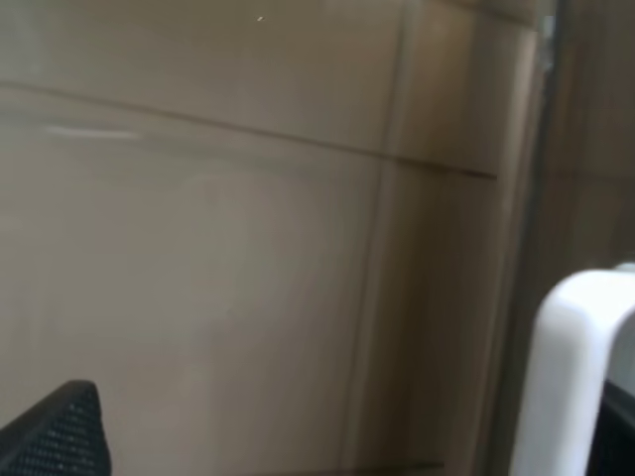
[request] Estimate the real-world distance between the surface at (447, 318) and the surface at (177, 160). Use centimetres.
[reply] 14.4 centimetres.
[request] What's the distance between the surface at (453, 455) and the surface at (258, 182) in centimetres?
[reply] 17.2 centimetres.
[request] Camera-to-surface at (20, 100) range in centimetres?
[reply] 19.0 centimetres.
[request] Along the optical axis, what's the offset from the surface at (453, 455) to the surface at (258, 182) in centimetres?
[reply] -7.2 centimetres.
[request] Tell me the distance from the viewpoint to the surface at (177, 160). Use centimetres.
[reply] 21.4 centimetres.
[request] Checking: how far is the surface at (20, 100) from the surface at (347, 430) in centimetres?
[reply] 18.4 centimetres.
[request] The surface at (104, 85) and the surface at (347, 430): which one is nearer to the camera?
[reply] The surface at (104, 85).
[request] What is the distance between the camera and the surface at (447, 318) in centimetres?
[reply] 28.0 centimetres.
